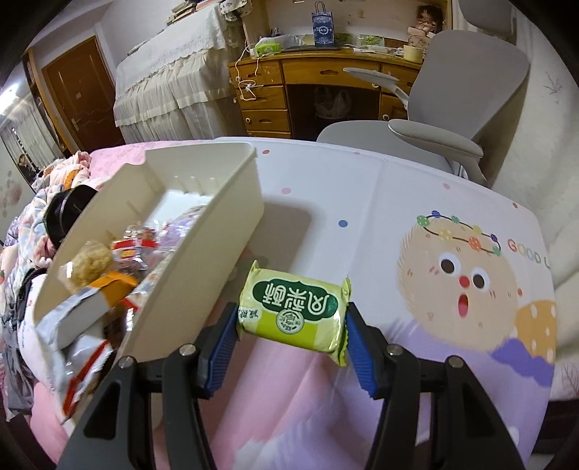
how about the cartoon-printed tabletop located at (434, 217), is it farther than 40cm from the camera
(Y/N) N
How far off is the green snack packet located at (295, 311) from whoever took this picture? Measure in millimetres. 105mm
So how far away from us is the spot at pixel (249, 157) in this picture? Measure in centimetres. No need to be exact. 19cm
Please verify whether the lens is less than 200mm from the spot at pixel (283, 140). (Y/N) N
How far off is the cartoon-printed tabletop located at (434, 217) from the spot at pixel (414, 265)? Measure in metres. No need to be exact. 0.08m
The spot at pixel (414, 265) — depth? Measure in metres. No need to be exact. 0.20m
